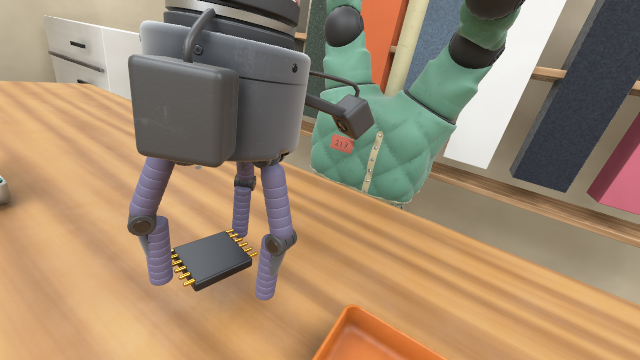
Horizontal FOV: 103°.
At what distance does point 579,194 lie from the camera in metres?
1.389

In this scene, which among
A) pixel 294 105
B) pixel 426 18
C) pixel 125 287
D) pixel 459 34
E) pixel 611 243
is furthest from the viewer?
pixel 611 243

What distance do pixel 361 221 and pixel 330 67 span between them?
21.52 inches

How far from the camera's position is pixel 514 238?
5.238 ft

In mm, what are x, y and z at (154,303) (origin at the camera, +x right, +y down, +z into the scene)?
(-130, 97, 203)

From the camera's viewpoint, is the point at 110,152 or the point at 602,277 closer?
the point at 110,152

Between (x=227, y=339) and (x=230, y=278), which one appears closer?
(x=227, y=339)

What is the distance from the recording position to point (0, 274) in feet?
0.661

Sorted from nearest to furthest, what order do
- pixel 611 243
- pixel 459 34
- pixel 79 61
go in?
pixel 459 34, pixel 611 243, pixel 79 61

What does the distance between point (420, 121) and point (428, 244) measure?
0.376m

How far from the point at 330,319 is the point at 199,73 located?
0.682 ft

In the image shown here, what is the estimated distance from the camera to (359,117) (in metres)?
0.189

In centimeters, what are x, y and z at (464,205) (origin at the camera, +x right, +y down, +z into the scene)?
(94.4, 16.7, 169.1)

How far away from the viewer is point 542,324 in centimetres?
25.6

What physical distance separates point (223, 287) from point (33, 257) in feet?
0.532

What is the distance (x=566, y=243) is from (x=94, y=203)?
2065mm

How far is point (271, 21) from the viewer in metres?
0.115

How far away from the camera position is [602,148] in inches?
51.13

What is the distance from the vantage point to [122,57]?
1.421 m

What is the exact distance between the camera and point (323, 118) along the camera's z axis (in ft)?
2.390

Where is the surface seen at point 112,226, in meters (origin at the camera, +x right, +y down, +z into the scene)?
(-0.218, 0.049, 0.272)

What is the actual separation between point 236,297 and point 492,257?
0.330 metres

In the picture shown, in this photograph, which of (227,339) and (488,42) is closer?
(227,339)
